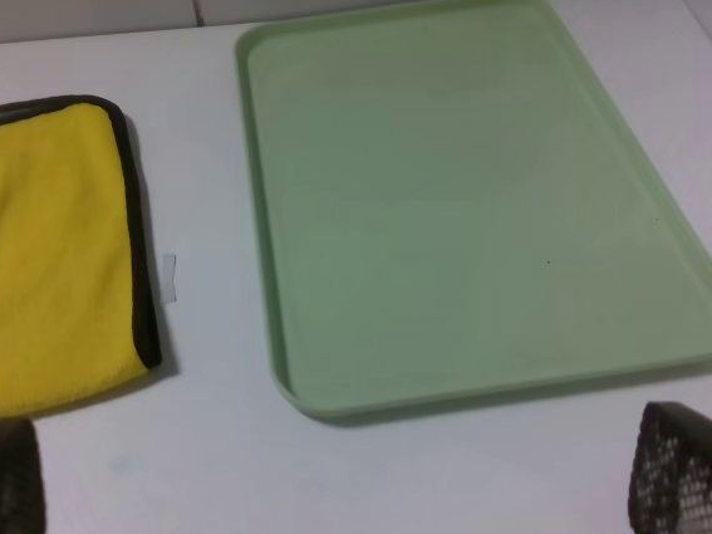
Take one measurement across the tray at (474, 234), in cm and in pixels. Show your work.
Real size ≈ 26.6 cm
Edge pixels: (259, 226), (655, 170)
Size in the image = sqrt((655 - 259)^2 + (226 - 170)^2) = 400 px
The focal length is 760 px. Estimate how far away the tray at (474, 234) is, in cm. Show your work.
Depth = focal length * real size / size in the image = 760 * 26.6 / 400 = 50.5 cm
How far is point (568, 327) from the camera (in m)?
0.44
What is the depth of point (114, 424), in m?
0.42
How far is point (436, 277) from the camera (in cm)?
47.2
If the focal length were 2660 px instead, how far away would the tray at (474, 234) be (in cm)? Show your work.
Depth = focal length * real size / size in the image = 2660 * 26.6 / 400 = 176.9 cm
